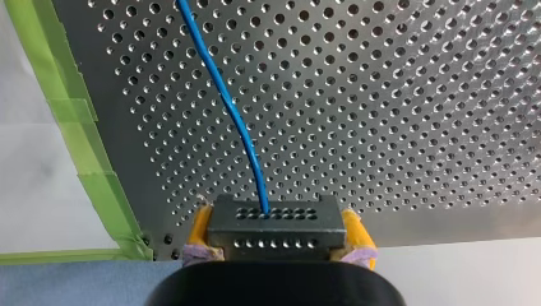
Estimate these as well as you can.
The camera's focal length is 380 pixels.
Prompt: Checking: how far is the spot at pixel <70, 107> from my camera right now (inches)? Answer in a sentence.
Response: It's 14.3 inches away.

Prompt: Distance, the spot at pixel <31, 204> to the spot at pixel <456, 151> (inches)? Tell me briefly.
Response: ~18.4 inches

Prompt: Check: the spot at pixel <81, 291> nearer than 10 inches to camera? True or false?
Response: False

Prompt: The spot at pixel <456, 151> closer than the spot at pixel <146, 228>? True or false?
Response: True

